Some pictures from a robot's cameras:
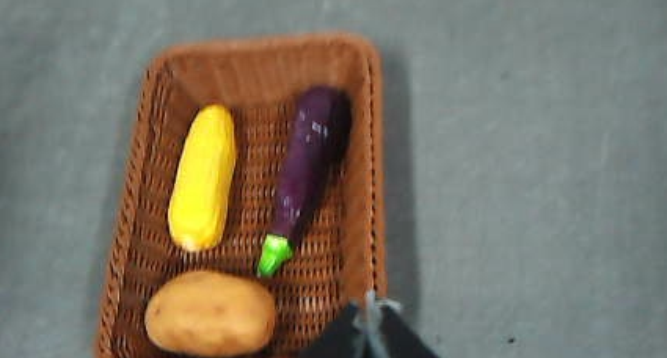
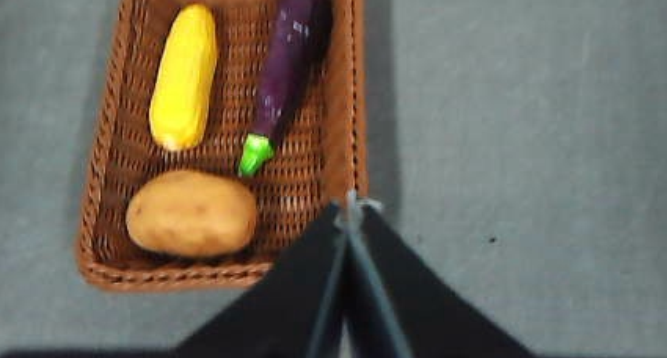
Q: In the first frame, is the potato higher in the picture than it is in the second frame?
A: No.
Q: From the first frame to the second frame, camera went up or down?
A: Down.
